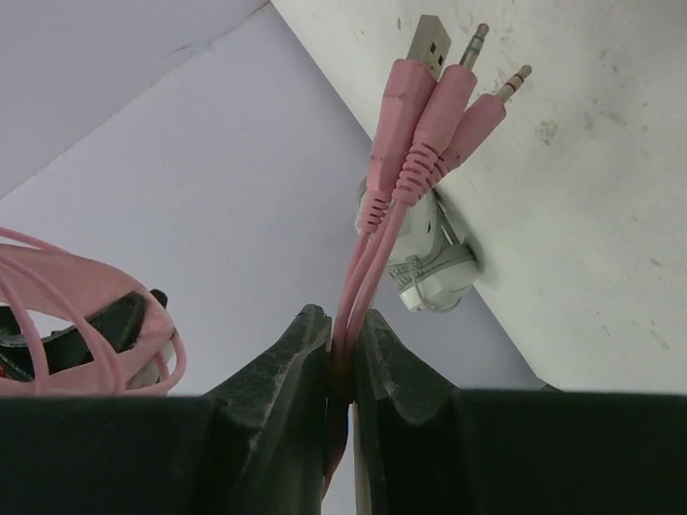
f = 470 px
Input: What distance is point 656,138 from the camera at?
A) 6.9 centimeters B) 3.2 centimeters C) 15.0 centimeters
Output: C) 15.0 centimeters
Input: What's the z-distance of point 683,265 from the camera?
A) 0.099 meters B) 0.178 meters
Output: B) 0.178 meters
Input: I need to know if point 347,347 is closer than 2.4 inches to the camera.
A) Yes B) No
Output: B) No
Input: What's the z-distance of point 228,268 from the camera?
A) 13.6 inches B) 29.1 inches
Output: B) 29.1 inches
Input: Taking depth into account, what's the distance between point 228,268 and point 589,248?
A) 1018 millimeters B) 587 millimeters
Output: B) 587 millimeters
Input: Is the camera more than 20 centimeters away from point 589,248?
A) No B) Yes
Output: B) Yes
